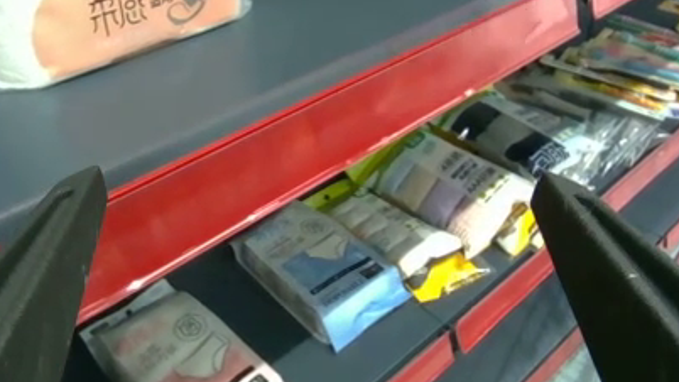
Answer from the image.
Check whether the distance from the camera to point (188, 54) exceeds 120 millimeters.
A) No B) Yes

B

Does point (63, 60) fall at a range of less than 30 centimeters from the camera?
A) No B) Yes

B

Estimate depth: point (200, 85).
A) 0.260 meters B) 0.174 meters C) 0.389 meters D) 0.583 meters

A

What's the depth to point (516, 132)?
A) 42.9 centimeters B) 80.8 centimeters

B

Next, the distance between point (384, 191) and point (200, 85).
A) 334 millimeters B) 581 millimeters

B

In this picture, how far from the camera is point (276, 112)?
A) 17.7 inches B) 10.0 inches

B

